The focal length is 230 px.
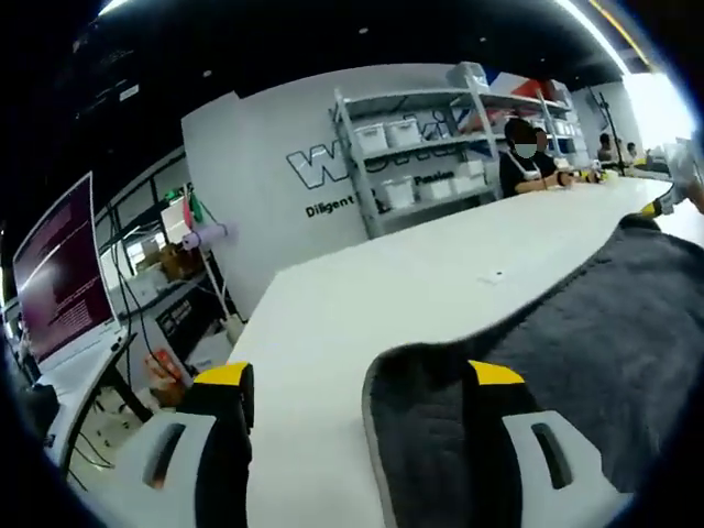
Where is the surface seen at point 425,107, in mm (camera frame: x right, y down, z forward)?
(850, -1934, 2313)

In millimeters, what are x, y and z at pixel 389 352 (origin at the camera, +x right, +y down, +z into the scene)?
(25, 66, 166)

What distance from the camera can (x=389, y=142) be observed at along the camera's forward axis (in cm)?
194.2

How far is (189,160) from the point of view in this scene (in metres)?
1.893

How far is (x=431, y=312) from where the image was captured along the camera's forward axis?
308 millimetres

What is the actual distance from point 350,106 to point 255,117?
44.89 inches

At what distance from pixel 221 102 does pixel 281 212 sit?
5.145 ft

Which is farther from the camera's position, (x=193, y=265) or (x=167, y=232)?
(x=167, y=232)

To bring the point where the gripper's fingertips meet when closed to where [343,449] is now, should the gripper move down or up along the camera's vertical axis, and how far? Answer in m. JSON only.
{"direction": "down", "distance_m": 0.102}

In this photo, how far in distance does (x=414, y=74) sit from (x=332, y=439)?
3490 mm

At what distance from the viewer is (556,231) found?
0.398 meters

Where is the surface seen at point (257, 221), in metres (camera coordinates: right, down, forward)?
(-1.024, -0.444, 2.257)

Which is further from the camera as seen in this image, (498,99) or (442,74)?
(442,74)

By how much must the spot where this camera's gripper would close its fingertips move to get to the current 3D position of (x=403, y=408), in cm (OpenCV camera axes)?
(4.1, 6.7, 3.6)

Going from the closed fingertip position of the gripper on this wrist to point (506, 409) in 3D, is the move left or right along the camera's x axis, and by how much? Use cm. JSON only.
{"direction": "right", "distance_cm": 5.6}

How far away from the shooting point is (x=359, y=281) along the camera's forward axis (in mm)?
521

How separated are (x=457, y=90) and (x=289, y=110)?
1859 millimetres

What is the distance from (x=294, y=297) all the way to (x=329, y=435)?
40.5 cm

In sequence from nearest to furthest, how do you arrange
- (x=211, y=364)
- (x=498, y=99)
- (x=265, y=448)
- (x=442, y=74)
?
1. (x=265, y=448)
2. (x=211, y=364)
3. (x=498, y=99)
4. (x=442, y=74)

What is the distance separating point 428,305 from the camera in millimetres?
330

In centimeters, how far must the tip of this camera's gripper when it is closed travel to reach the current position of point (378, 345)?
16.4

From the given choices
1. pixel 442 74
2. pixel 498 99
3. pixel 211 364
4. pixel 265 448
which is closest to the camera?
pixel 265 448

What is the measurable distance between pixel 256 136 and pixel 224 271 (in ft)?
4.989

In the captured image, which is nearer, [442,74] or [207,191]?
[207,191]

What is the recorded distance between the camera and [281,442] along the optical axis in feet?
0.533

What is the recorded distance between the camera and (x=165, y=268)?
5.876 ft

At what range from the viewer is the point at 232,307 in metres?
2.337
